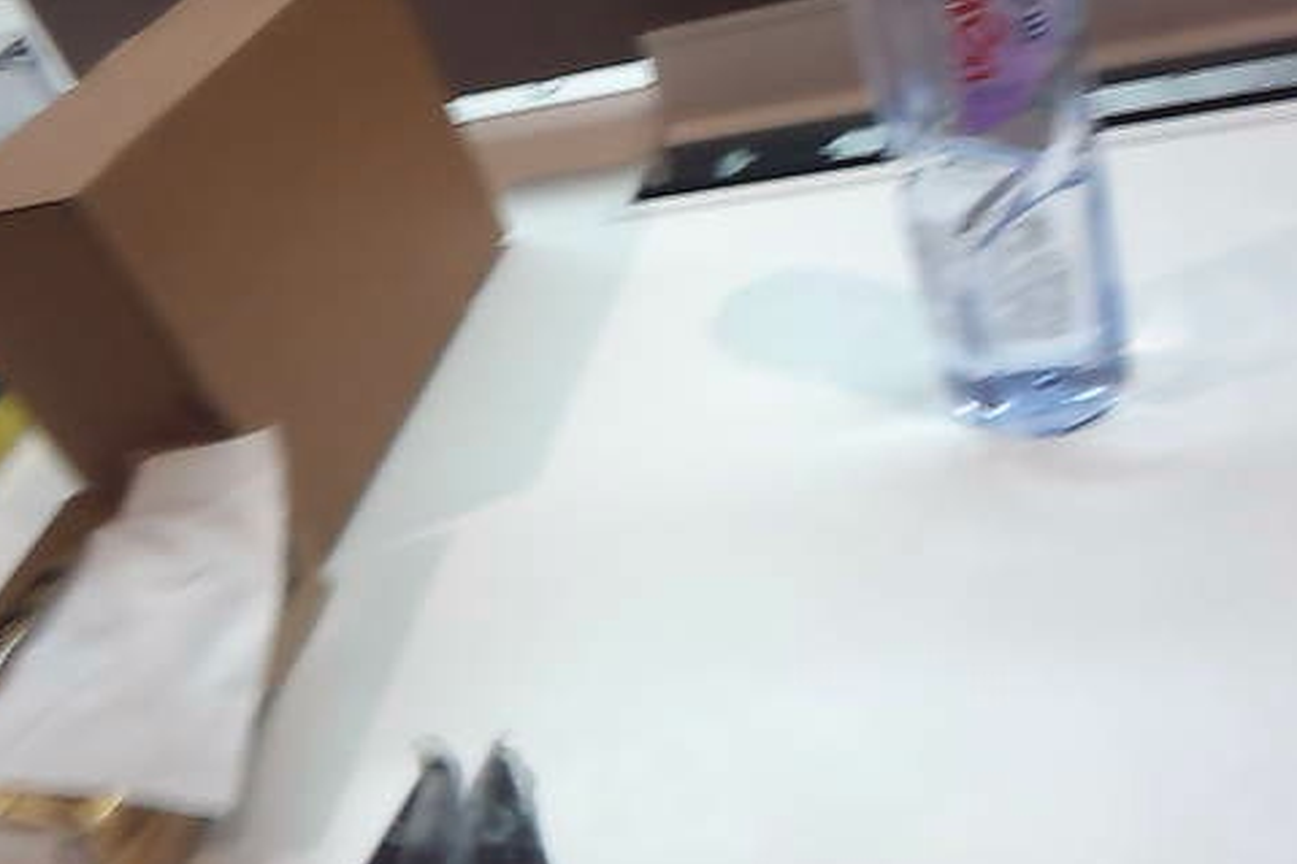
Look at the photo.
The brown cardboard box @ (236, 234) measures 0.23 metres across.
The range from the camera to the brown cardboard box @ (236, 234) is 0.46 metres.
